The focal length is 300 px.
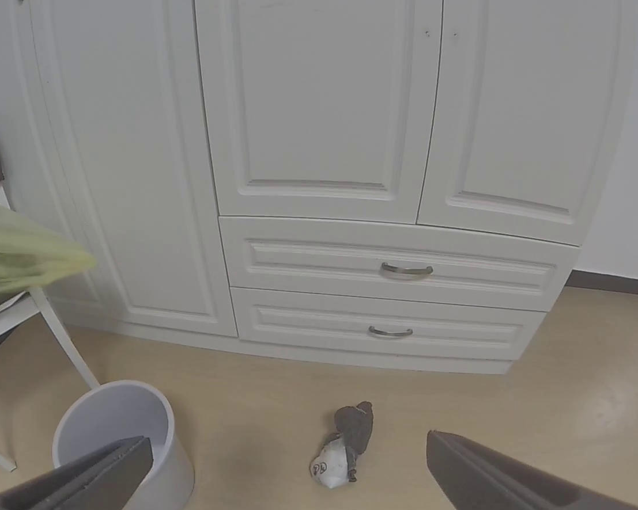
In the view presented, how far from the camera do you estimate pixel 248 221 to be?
0.600 metres

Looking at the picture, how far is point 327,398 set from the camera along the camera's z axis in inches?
28.46

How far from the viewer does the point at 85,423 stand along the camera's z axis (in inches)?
15.79

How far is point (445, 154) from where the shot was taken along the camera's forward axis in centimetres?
50.8

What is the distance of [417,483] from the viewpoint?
0.530 meters

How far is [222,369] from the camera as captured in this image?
0.785 meters

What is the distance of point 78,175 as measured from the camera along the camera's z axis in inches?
22.06

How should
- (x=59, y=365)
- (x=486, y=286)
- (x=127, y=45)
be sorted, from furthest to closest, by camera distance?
1. (x=59, y=365)
2. (x=486, y=286)
3. (x=127, y=45)

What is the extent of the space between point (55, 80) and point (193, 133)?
36.3 cm

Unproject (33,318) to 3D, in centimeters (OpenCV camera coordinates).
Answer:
(-116.9, 23.0, 86.9)

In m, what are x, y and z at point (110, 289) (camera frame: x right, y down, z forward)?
(-0.610, 0.090, 0.742)

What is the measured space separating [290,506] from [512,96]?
87.2 cm

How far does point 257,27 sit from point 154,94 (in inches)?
8.83

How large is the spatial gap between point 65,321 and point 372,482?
115.3 centimetres

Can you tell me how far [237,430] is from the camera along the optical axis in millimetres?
622

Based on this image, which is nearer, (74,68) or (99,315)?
(74,68)

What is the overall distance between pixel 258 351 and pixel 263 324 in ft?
0.408

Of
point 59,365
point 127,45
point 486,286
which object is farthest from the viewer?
point 59,365

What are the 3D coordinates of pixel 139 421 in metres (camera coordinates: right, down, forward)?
(-0.374, 0.347, 0.495)

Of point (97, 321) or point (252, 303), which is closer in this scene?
point (252, 303)

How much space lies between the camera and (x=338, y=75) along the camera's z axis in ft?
1.498

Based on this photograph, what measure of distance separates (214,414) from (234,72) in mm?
752
